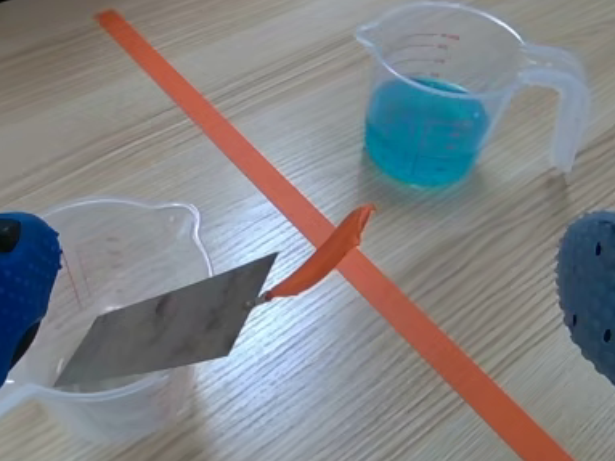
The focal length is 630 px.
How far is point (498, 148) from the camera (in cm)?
43.5
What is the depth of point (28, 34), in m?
0.504
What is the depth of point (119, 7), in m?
0.531
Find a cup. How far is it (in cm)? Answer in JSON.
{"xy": [452, 63], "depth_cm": 41.6}
